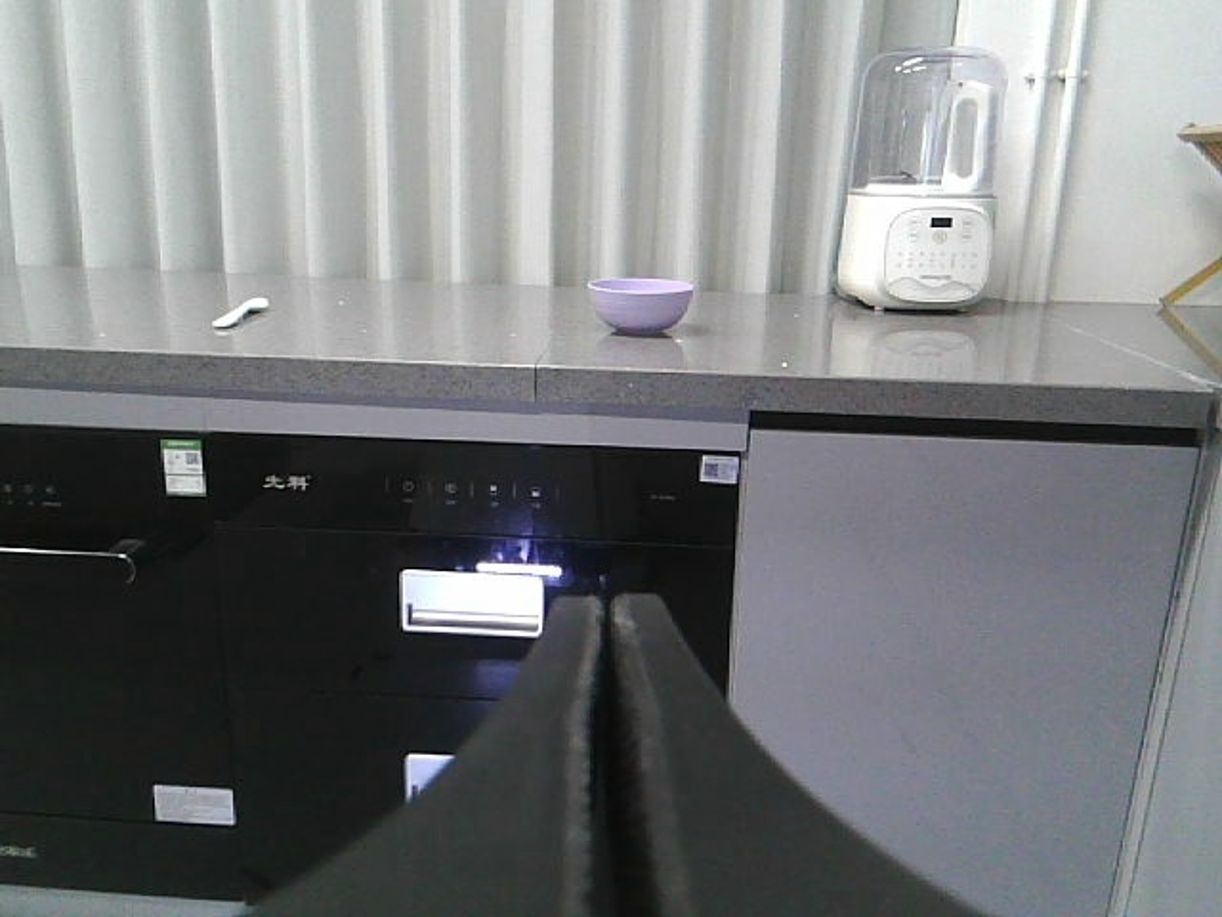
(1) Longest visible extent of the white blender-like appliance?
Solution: 0.37 m
